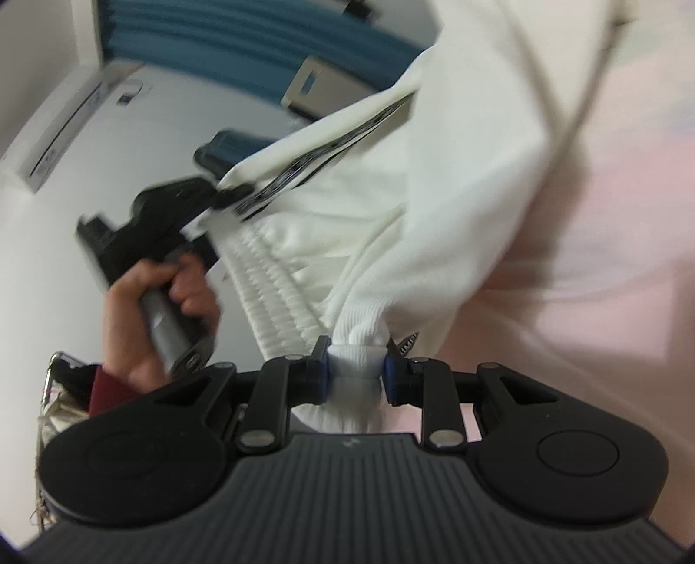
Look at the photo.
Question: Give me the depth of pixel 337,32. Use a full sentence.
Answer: Seen from the camera, pixel 337,32 lies at a depth of 53.0 in.

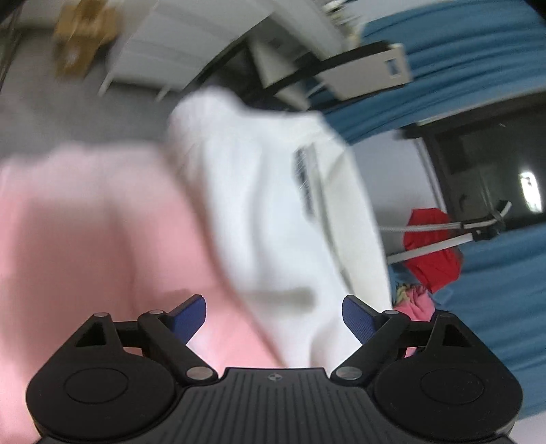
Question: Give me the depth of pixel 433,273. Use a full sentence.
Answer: Seen from the camera, pixel 433,273 lies at a depth of 45.7 in.

